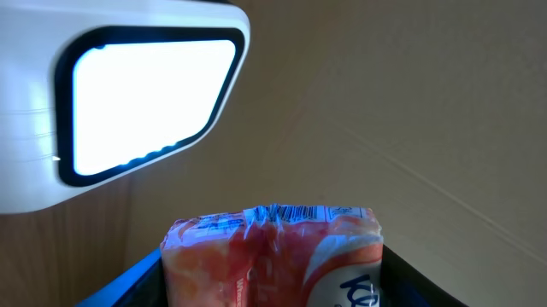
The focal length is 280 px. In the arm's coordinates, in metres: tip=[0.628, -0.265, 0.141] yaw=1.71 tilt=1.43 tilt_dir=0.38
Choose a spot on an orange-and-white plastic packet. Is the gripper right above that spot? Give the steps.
Orange-and-white plastic packet: at (273, 251)
Where the gripper would land: (52, 133)
Error right in the image ≈ 0.010 m
Error up in the image ≈ 0.018 m, ignoring height (the point only appears below the landing spot because of the viewpoint)
Image right, in the arm's axes = (cos(yaw), sin(yaw)) = (cos(1.71), sin(1.71)) = (-0.139, 0.990)
Image up, in the arm's axes = (-sin(yaw), cos(yaw)) = (-0.990, -0.139)
Move = error right × image right + error up × image up = 0.010 × (-0.139, 0.990) + 0.018 × (-0.990, -0.139) = (-0.019, 0.007) m
Target = tip + move = (0.628, -0.265) + (-0.019, 0.007) = (0.609, -0.258) m
Distance to move = √((-0.019)² + 0.007²) = 0.02025 m
Lined up (within 0.02 m)? 0.02025 ≥ 0.02, so no
